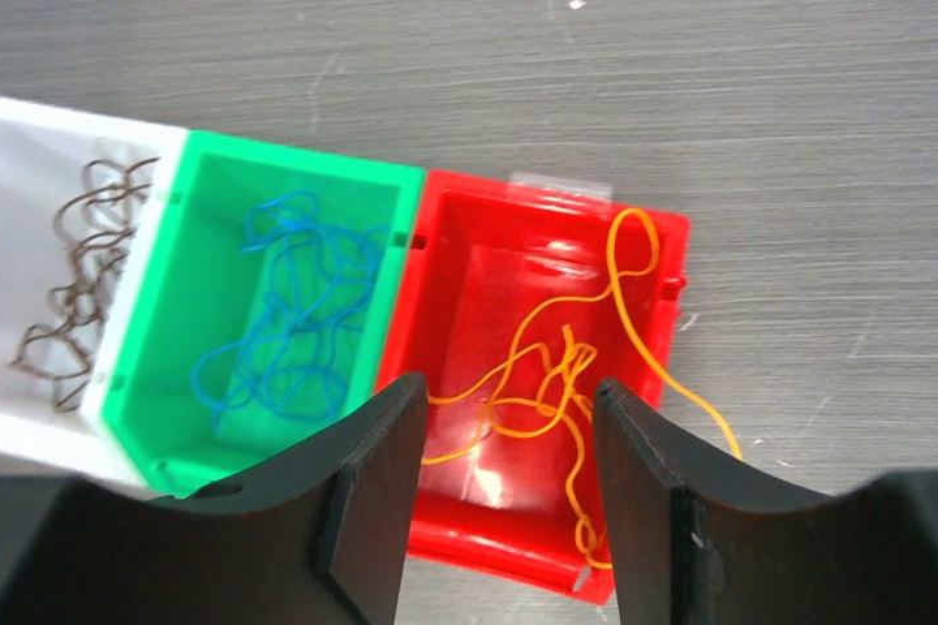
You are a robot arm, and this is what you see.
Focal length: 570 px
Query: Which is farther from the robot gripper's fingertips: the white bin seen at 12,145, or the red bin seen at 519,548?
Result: white bin
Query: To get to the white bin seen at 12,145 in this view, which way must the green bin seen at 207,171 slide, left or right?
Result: left
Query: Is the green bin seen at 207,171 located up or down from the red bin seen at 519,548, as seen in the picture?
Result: up
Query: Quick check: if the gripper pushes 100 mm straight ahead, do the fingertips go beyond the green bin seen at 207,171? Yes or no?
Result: no
